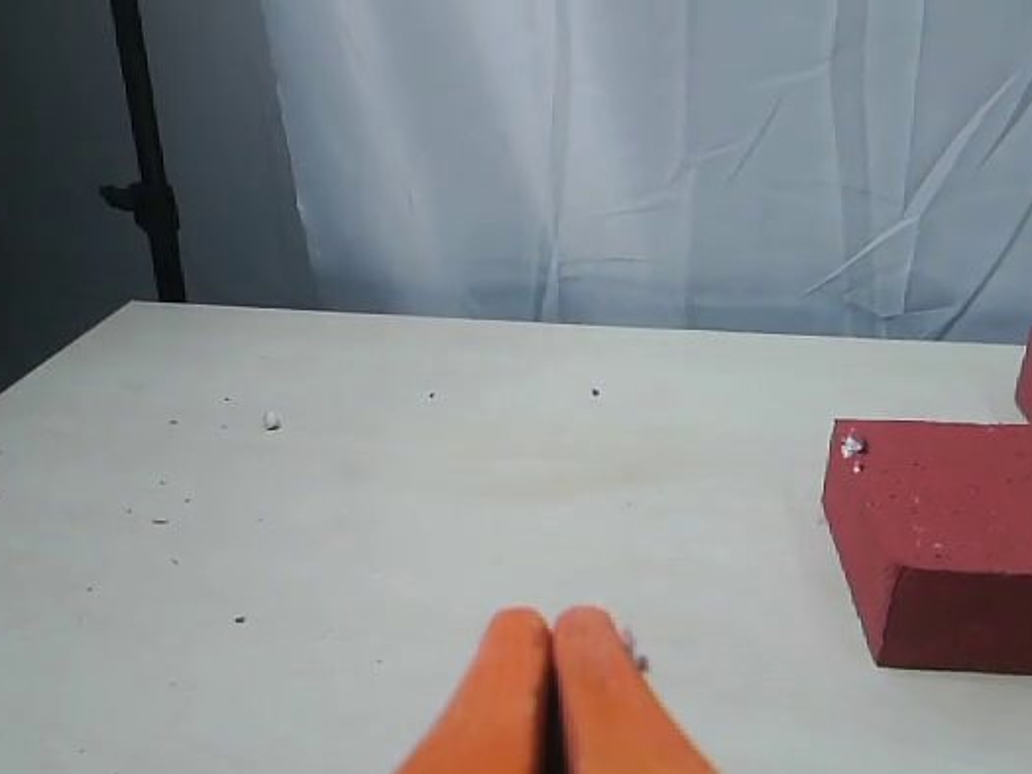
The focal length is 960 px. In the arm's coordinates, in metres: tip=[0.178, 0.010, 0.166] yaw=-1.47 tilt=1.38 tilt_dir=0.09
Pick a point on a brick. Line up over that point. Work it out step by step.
Brick: at (1003, 549)
Where the gripper would land: below the picture
Gap right in the picture ≈ 0.184 m
Gap up in the picture ≈ 0.214 m
Picture right, in the arm's axes = (cos(yaw), sin(yaw)) = (cos(-1.47), sin(-1.47)) = (0.101, -0.995)
Picture up, in the arm's axes = (-sin(yaw), cos(yaw)) = (0.995, 0.101)
Move = gap right · picture right + gap up · picture up = 0.184 · (0.101, -0.995) + 0.214 · (0.995, 0.101) = (0.232, -0.161) m
Goal = tip + move = (0.178, 0.010) + (0.232, -0.161) = (0.410, -0.151) m
Length of the move = √(0.232² + (-0.161)²) = 0.282 m
Lined up before moving (within 0.02 m)? 0.282 ≥ 0.02, so no
